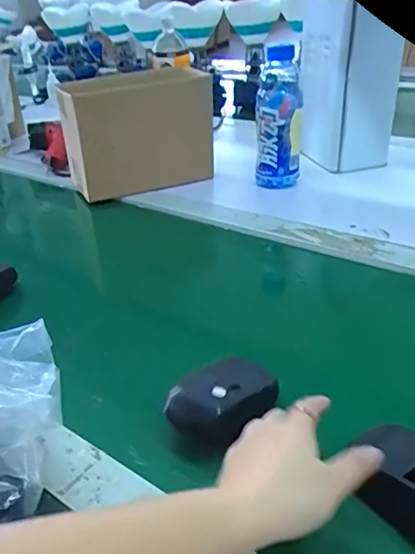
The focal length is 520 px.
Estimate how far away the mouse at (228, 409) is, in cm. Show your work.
Edge pixels: (181, 433), (259, 364)
Real span ≈ 8.2 cm
Span in pixels = √((259 - 181)² + (433 - 364)²) = 104 px
Depth = focal length · real span / span in pixels = 520 · 8.2 / 104 = 41.0 cm
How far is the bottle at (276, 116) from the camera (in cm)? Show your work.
Edge pixels: (279, 44), (279, 188)
Real span ≈ 22.6 cm
Span in pixels = 188 - 44 = 144 px
Depth = focal length · real span / span in pixels = 520 · 22.6 / 144 = 81.6 cm
